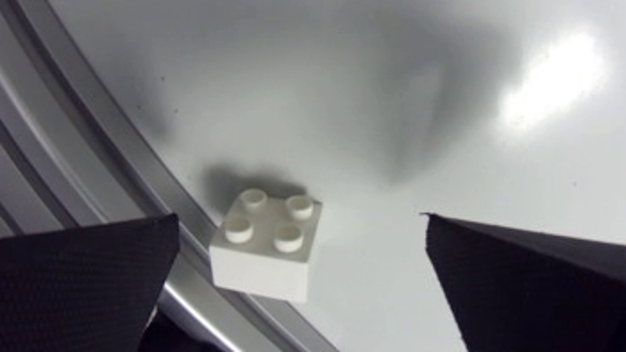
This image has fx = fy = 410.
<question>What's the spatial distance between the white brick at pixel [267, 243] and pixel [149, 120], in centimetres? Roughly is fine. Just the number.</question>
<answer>6</answer>
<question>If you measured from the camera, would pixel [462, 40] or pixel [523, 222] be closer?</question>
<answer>pixel [462, 40]</answer>
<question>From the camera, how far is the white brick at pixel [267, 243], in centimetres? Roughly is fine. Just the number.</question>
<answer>12</answer>
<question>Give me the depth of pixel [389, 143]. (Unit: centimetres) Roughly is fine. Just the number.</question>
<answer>13</answer>
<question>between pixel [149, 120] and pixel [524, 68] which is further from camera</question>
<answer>pixel [149, 120]</answer>
